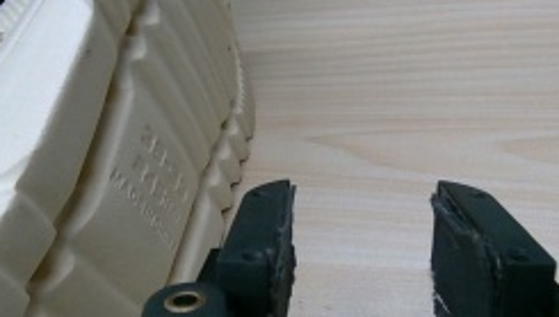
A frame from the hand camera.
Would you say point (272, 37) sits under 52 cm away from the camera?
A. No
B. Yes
B
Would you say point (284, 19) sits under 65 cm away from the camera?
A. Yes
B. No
A
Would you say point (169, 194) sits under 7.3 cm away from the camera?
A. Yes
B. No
B
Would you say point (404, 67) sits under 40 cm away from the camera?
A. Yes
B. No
A
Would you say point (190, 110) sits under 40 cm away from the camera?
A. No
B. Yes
B
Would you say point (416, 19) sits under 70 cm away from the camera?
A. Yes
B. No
A
